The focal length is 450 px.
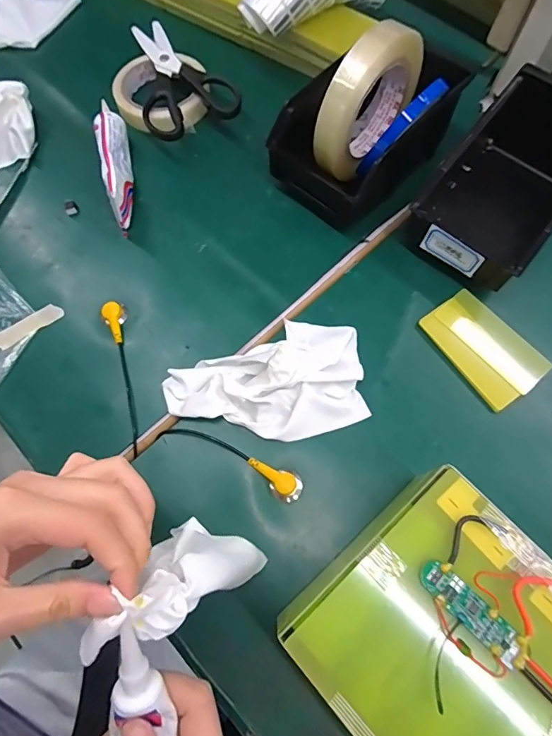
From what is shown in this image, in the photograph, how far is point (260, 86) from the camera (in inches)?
19.76

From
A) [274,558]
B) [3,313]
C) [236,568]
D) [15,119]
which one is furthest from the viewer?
[15,119]

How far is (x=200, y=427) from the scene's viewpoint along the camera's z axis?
1.148ft

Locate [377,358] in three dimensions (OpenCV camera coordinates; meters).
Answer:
(0.084, -0.008, 0.373)

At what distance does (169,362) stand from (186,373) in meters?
0.03

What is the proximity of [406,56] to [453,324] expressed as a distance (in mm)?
222

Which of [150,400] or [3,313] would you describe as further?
[3,313]

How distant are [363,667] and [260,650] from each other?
0.301 ft

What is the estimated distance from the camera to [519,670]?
0.24 meters

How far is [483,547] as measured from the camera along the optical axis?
258 millimetres

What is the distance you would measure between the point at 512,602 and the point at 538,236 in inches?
10.44

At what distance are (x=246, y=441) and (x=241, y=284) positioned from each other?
142 millimetres

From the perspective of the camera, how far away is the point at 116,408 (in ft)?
1.17

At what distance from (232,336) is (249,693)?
0.26 metres

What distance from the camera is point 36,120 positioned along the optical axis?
48.3cm

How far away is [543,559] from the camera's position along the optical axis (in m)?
0.26

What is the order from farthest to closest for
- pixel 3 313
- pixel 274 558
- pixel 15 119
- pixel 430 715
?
pixel 15 119, pixel 3 313, pixel 274 558, pixel 430 715

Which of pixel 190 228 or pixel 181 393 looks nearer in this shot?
pixel 181 393

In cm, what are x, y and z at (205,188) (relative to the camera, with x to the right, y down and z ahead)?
(-7.0, -17.8, 44.4)

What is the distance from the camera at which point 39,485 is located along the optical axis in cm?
22.3

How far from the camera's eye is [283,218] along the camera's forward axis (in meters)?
0.43

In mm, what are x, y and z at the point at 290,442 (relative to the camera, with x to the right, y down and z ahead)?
(11, 57, 347)

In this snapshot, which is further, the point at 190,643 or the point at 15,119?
the point at 15,119
